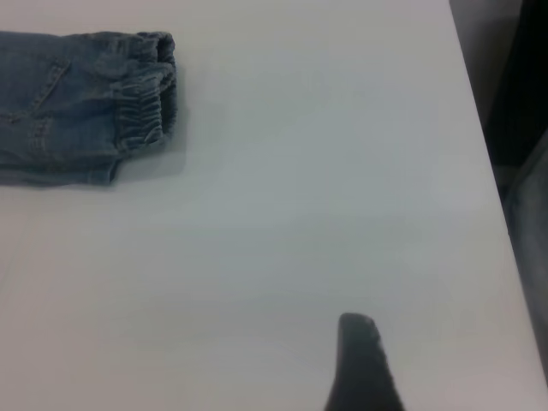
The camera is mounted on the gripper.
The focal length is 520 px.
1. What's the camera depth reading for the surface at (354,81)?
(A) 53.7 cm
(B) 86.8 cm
A
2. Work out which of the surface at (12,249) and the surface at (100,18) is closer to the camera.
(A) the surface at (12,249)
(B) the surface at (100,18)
A
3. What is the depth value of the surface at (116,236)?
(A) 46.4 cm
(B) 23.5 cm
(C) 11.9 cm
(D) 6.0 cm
A
